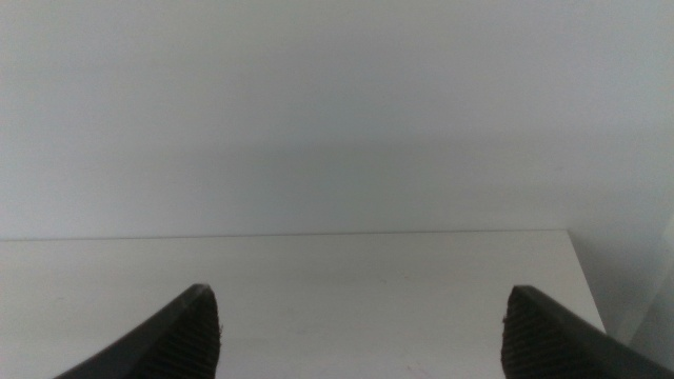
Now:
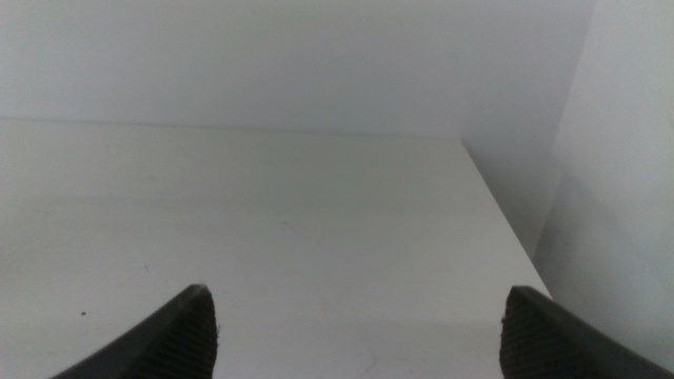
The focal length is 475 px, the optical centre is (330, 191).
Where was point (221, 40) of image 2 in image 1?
[328, 171]
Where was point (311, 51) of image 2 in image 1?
[411, 173]
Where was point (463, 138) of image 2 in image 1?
[567, 230]
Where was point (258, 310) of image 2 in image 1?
out of view
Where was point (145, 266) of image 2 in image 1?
out of view
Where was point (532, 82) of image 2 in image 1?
[641, 182]
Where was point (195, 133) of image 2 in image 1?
[310, 247]
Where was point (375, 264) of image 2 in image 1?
out of view
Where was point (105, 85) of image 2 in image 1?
[231, 211]
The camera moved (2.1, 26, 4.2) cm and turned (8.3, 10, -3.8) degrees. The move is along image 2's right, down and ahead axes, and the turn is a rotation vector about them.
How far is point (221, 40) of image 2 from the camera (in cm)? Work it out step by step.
Same point in image 1: (328, 171)
Lens distortion: small
Corrected for the turn = (328, 171) rotated by (-8.3, -10, 3.8) degrees = (243, 237)
Disparity in y = 237 - 40 = 197 px
Pixels from centre = 237 - 191 = 46 px
Depth = (focal length * move down - pixels from centre * move ahead) / disparity = (475 * 26 - 46 * 4.2) / 197 = (12350 - 193.2) / 197 = 12156.8 / 197 = 61.7 cm
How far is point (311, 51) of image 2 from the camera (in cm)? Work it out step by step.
Same point in image 1: (411, 173)
Lens distortion: small
Corrected for the turn = (411, 173) rotated by (-8.3, -10, 3.8) degrees = (326, 245)
Disparity in y = 245 - 51 = 194 px
Pixels from centre = 245 - 191 = 54 px
Depth = (focal length * move down - pixels from centre * move ahead) / disparity = (475 * 26 - 54 * 4.2) / 194 = (12350 - 226.8) / 194 = 12123.2 / 194 = 62.5 cm
